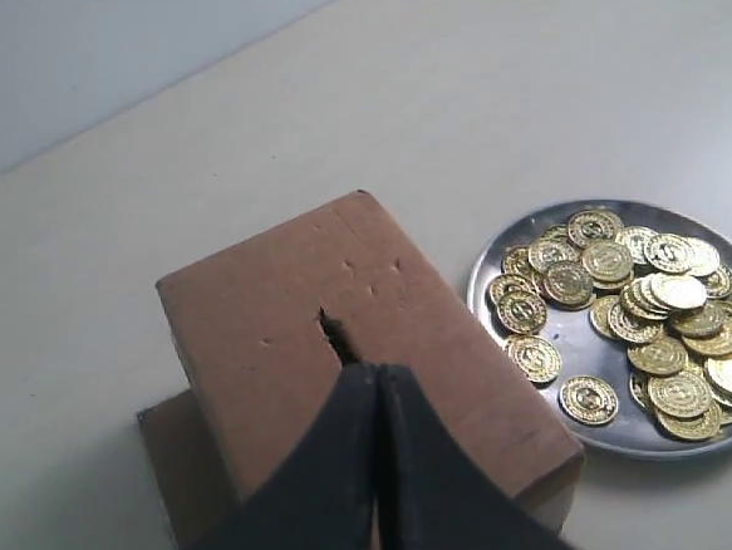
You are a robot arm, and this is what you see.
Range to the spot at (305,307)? About 318 mm.
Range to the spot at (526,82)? About 587 mm.
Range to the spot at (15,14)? About 502 mm.
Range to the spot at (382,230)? About 345 mm.
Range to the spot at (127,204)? About 532 mm.
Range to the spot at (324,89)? About 609 mm.
